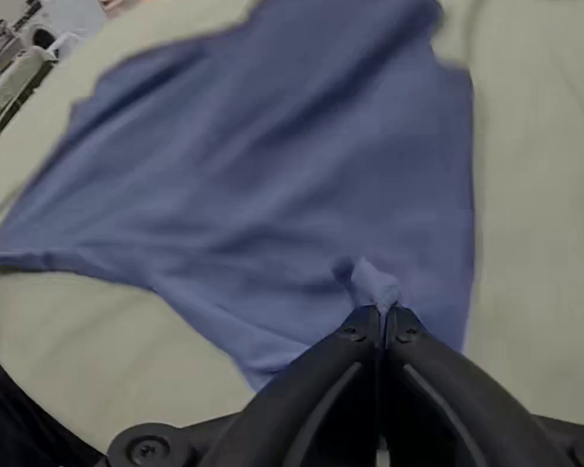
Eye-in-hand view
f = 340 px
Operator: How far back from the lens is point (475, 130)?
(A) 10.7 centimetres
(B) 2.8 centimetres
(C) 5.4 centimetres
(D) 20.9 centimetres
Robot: D
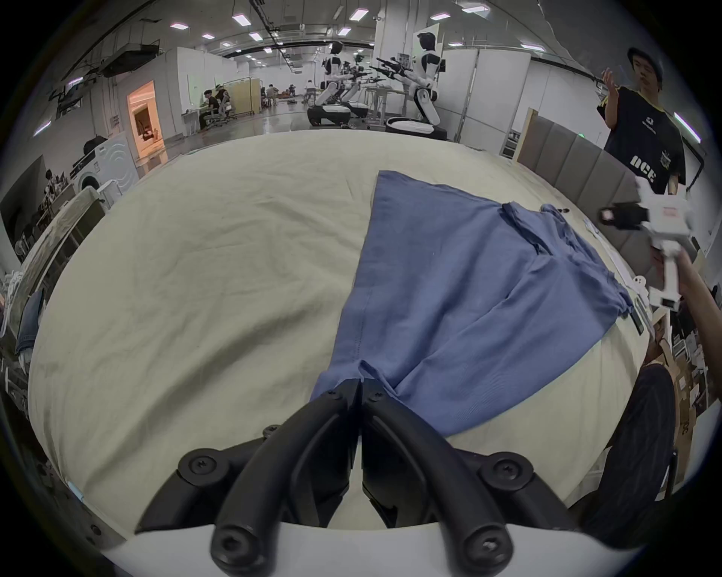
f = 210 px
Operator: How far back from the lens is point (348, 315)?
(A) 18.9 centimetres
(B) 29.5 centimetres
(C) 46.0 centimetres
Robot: A
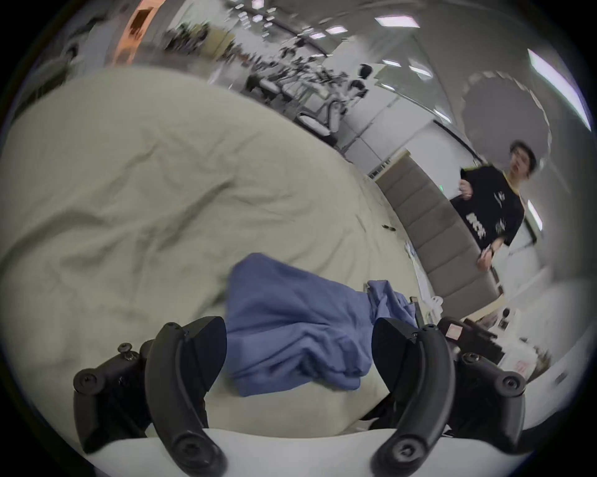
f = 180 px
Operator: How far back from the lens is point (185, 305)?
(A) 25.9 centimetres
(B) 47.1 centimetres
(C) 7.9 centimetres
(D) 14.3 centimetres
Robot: D
